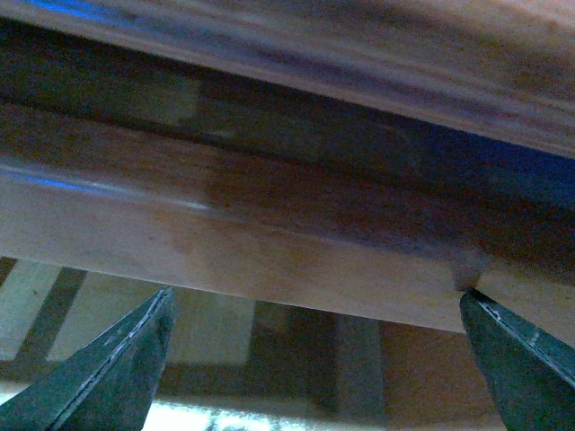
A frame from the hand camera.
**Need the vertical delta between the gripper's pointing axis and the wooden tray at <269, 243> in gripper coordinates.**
Up by 0.021 m

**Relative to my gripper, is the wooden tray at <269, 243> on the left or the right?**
Left

